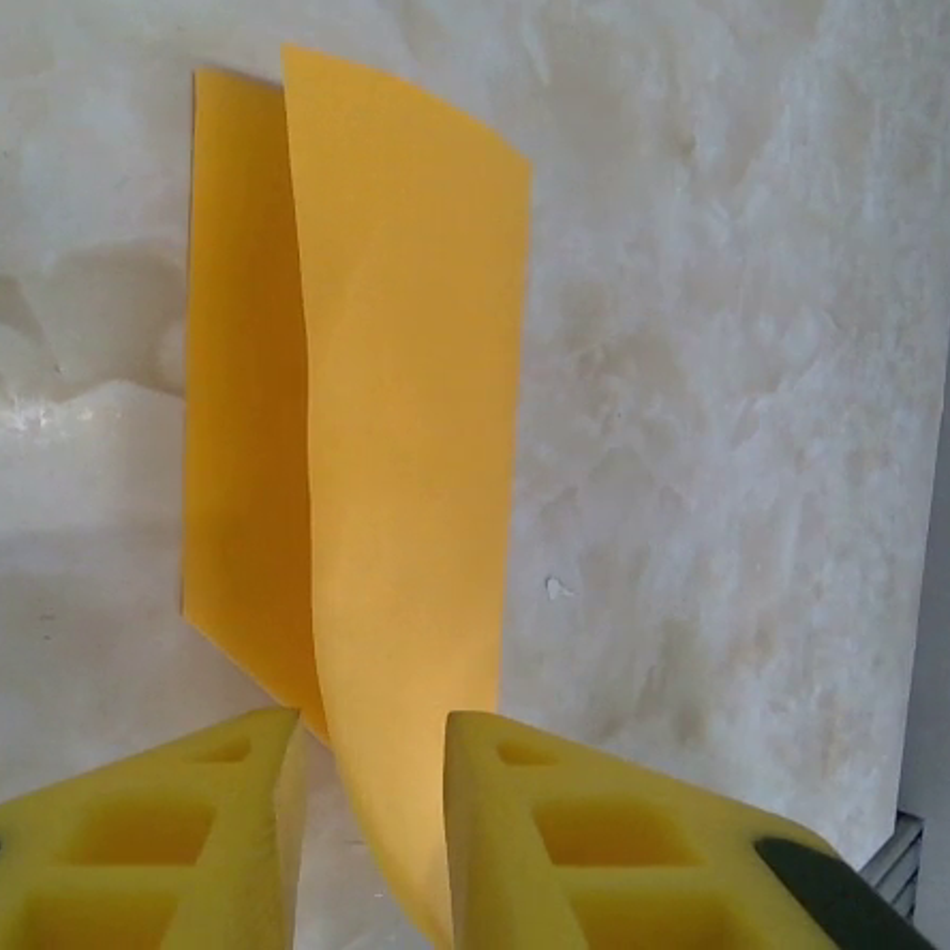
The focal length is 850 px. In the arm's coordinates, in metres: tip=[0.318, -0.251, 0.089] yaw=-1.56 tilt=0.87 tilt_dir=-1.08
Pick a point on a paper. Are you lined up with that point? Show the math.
Paper: at (405, 351)
Spot straight below the gripper: (66, 613)
Error right in the image ≈ 0.072 m
Error up in the image ≈ 0.046 m
Image right, in the arm's axes = (cos(yaw), sin(yaw)) = (cos(-1.56), sin(-1.56)) = (0.011, -1.000)
Image up, in the arm's axes = (-sin(yaw), cos(yaw)) = (1.000, 0.011)
Move = error right × image right + error up × image up = 0.072 × (0.011, -1.000) + 0.046 × (1.000, 0.011) = (0.047, -0.071) m
Goal = tip + move = (0.318, -0.251) + (0.047, -0.071) = (0.365, -0.322) m
Length of the move = √(0.047² + (-0.071)²) = 0.085 m
Lined up (within 0.02 m)? 0.085 ≥ 0.02, so no
